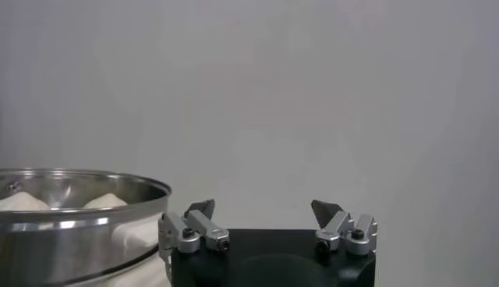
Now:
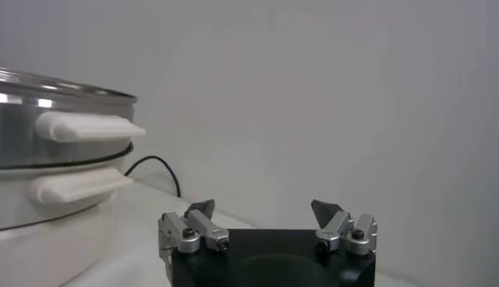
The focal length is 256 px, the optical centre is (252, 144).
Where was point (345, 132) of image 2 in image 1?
[346, 192]
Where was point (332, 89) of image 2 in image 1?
[330, 155]
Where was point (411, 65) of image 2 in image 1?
[393, 132]
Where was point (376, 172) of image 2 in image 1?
[379, 226]
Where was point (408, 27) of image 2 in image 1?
[386, 102]
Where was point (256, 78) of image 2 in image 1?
[262, 148]
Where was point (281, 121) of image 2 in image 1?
[288, 185]
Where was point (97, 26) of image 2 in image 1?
[114, 108]
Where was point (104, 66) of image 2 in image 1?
[121, 143]
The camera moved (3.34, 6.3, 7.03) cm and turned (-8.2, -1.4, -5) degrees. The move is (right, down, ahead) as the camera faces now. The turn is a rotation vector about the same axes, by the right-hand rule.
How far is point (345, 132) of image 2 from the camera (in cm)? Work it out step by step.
Match in image 1: (346, 192)
Lens distortion: small
Without the rotation = (346, 192) rotated by (8.2, 1.4, 5) degrees = (348, 163)
Shift in y = 163 - 132 = 31 px
Pixels from centre = 163 - 144 = 19 px
Depth = (focal length × move down - pixels from centre × move ahead) / shift = (256 × 6.3 - 19 × 7.03) / 31 = (1612.8 - 133.57) / 31 = 1479.23 / 31 = 47.7 cm
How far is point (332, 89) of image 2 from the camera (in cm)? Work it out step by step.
Match in image 1: (330, 155)
Lens distortion: small
Without the rotation = (330, 155) rotated by (8.2, 1.4, 5) degrees = (337, 125)
Shift in y = 125 - 89 = 36 px
Pixels from centre = 125 - 144 = -19 px
Depth = (focal length × move down - pixels from centre × move ahead) / shift = (256 × 6.3 - (-19) × 7.03) / 36 = (1612.8 - (-133.57)) / 36 = 1746.37 / 36 = 48.5 cm
